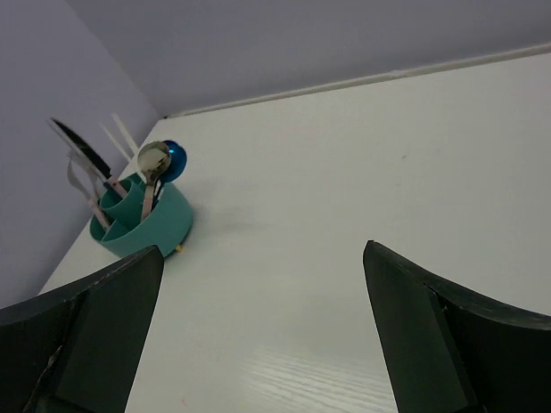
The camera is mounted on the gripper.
Pixel (x=96, y=86) sits deeper in the scene than pixel (x=323, y=141), by 20 cm.
In the depth comparison of pixel (x=219, y=281) and pixel (x=188, y=375), the closer one is pixel (x=188, y=375).
Measured in 3D, the distance from pixel (x=219, y=281) to pixel (x=188, y=375) is 13 cm.
The range from the camera to pixel (x=287, y=339) is 40 cm.
Looking through the camera, pixel (x=275, y=215) is about 53 cm away.
